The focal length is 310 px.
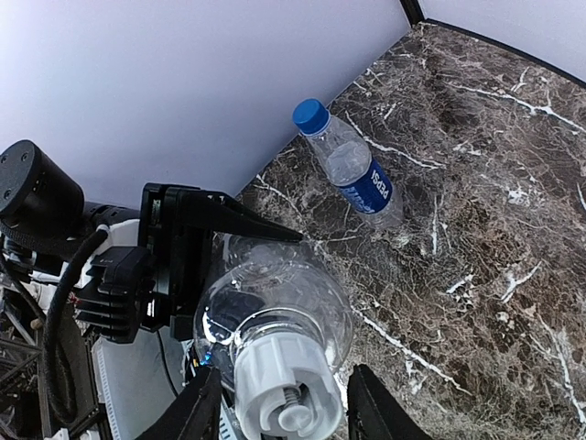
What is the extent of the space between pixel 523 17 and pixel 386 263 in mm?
483

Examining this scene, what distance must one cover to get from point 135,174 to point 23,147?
1.401ft

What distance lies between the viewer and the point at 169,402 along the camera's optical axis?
522 millimetres

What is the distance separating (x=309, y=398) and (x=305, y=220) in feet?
1.460

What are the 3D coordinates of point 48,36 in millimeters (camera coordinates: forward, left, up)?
(332, 367, 286)

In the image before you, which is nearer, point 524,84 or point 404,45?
point 524,84

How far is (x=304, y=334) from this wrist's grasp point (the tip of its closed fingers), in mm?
17

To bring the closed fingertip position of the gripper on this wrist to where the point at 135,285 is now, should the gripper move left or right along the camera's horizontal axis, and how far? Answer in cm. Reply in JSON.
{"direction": "left", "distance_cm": 6.2}

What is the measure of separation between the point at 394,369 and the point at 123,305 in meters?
0.346

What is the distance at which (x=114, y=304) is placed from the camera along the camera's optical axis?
0.356 ft

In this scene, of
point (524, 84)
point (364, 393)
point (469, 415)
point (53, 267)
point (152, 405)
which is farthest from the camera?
point (152, 405)

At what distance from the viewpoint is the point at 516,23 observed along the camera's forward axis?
0.365 metres

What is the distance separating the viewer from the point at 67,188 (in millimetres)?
174

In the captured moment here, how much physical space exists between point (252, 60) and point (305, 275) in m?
0.512

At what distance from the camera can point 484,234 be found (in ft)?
1.138

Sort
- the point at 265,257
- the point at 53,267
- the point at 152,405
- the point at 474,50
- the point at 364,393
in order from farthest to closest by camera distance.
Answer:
the point at 152,405, the point at 474,50, the point at 53,267, the point at 265,257, the point at 364,393

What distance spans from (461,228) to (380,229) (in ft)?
0.382

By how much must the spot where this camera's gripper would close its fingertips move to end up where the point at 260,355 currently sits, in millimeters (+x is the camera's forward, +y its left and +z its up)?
(-7, 7, 12)

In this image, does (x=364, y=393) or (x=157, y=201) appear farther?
(x=157, y=201)

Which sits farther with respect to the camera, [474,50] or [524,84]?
[474,50]

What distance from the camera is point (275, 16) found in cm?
48.8

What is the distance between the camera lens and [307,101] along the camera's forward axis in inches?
10.67

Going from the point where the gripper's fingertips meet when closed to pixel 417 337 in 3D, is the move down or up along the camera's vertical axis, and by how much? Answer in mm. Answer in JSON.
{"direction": "down", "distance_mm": 93}

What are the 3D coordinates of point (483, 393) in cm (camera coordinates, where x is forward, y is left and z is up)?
(27.2, -22.9, -19.9)

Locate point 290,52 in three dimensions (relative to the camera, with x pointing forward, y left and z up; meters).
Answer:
(0.547, -0.013, 0.323)

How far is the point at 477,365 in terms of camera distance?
291 millimetres

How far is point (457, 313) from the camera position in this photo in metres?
0.331
